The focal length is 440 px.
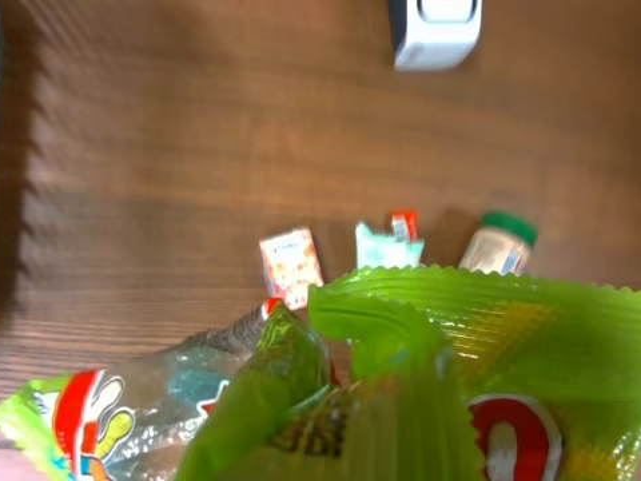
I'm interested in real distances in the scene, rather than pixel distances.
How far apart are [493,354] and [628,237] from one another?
0.639 m

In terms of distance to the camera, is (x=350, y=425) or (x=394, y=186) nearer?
(x=350, y=425)

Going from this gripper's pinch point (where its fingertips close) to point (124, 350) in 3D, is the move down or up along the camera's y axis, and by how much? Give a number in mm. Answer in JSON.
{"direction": "down", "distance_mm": 72}

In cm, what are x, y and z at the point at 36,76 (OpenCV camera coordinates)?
(-26.3, -15.2, 41.7)

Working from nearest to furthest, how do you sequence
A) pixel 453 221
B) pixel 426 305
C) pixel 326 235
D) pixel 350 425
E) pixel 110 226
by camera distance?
pixel 350 425 < pixel 426 305 < pixel 110 226 < pixel 326 235 < pixel 453 221

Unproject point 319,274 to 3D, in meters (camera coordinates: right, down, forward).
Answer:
(0.000, 0.035, 0.442)

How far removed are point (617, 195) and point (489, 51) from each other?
0.274 meters

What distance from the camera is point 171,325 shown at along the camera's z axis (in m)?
0.438

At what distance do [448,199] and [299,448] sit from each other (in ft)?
1.594

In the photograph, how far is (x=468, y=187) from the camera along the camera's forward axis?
20.60 inches

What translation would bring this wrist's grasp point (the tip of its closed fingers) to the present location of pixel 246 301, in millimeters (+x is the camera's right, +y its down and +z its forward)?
(-81, 29, 361)

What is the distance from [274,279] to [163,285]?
0.360 feet

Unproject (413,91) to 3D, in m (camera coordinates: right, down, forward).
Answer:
(0.111, -0.177, 0.508)

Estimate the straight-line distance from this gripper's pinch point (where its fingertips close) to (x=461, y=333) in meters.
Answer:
0.029

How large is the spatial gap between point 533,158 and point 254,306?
0.399 m

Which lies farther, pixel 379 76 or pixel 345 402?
pixel 379 76

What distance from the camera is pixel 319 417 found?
72 mm

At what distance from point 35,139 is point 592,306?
0.471 meters

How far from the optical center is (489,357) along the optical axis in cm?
8.9

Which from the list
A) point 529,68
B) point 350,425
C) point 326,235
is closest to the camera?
point 350,425

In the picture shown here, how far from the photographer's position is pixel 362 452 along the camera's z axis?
2.42 inches

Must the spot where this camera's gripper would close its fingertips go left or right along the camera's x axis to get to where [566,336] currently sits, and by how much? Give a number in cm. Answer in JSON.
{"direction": "right", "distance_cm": 4.6}

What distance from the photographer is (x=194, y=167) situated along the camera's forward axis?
0.448 metres

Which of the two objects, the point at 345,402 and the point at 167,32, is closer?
the point at 345,402

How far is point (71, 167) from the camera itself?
16.58 inches

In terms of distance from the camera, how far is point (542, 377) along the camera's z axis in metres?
0.087

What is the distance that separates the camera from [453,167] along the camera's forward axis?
20.42 inches
